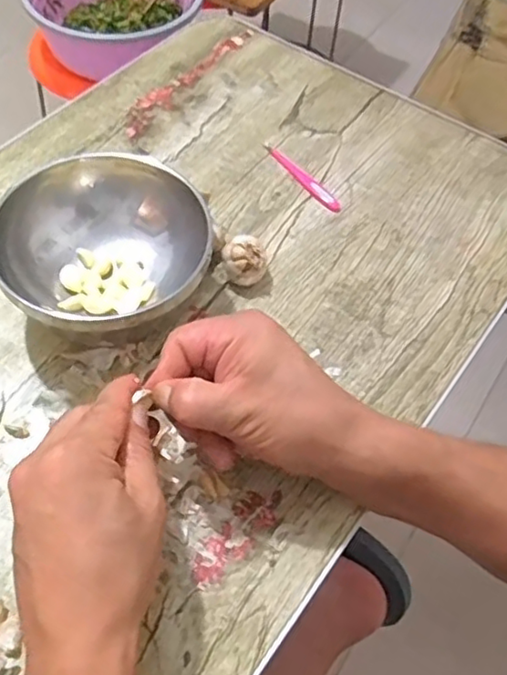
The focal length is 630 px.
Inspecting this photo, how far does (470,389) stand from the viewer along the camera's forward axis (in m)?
1.397

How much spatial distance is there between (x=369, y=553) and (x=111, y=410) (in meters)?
0.363

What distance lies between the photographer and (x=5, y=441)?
397mm

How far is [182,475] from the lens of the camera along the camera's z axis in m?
0.389

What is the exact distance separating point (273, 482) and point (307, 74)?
17.20 inches

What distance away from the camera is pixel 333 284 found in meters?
0.497

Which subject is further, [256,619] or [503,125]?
[503,125]

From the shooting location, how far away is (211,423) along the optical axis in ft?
1.103

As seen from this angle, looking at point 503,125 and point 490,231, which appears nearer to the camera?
point 490,231

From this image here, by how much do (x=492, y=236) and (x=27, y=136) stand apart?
0.410 meters

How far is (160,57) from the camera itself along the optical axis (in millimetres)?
651

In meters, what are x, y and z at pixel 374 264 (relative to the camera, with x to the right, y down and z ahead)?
(0.095, -0.057, 0.512)

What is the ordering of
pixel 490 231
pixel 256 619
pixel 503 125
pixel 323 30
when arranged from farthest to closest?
pixel 323 30
pixel 503 125
pixel 490 231
pixel 256 619

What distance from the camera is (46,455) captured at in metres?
0.287

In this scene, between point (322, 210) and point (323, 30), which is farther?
point (323, 30)

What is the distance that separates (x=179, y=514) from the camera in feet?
1.246

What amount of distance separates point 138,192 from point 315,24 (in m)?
1.829

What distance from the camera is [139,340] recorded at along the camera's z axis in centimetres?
44.5

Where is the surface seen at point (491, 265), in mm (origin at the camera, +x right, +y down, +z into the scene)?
(189, -56, 519)

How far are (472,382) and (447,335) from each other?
989 mm

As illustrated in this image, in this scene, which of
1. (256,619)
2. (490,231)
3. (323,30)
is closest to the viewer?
(256,619)

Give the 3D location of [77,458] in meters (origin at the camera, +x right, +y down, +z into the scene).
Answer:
(-0.080, 0.056, 0.282)

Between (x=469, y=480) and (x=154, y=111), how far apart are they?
1.433 ft
